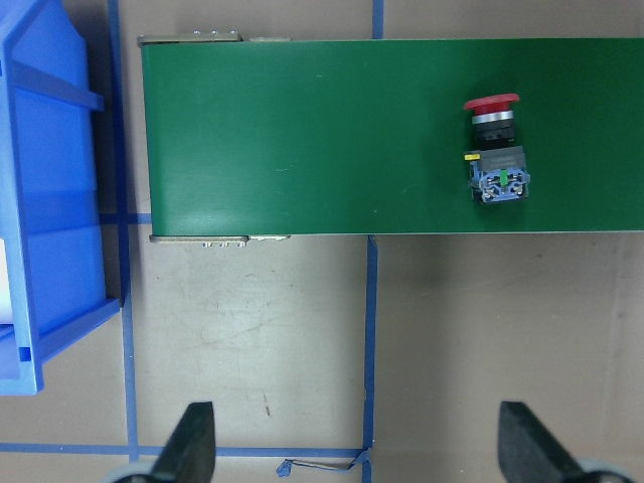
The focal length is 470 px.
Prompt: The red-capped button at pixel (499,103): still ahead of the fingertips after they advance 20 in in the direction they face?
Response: No.

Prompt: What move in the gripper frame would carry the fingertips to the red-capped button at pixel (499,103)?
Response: 119 mm to the right; 141 mm up; 214 mm forward.

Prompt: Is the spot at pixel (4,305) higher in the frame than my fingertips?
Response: Yes.

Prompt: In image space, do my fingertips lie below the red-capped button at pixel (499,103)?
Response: Yes.

